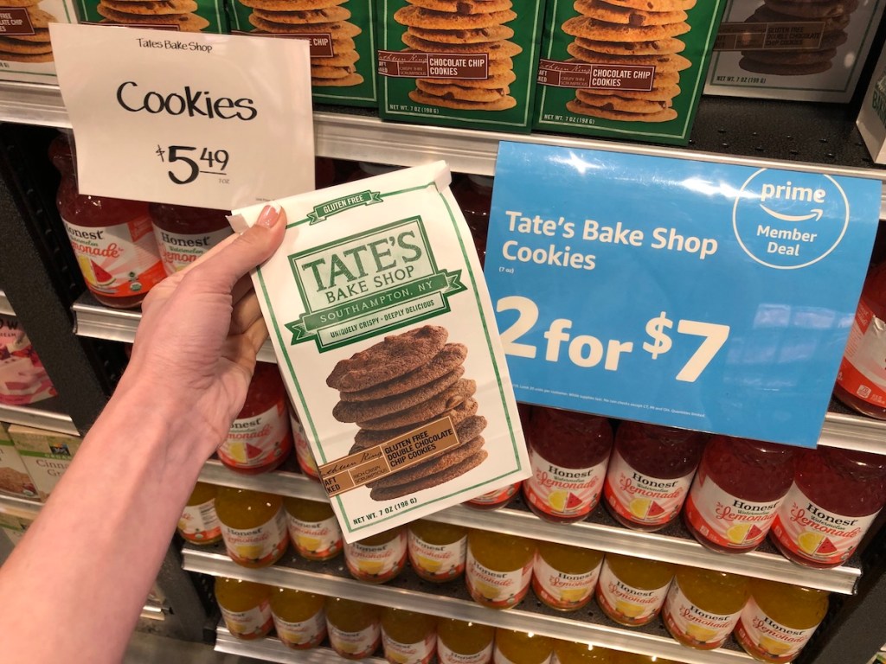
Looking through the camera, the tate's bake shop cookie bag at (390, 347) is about 60 cm away.
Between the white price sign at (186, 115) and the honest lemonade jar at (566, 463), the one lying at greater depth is the honest lemonade jar.
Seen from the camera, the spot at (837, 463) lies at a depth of 75 cm.
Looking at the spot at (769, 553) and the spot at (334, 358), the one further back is the spot at (769, 553).
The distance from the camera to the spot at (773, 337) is 61 cm.
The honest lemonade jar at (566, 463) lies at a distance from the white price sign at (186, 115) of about 41 cm.
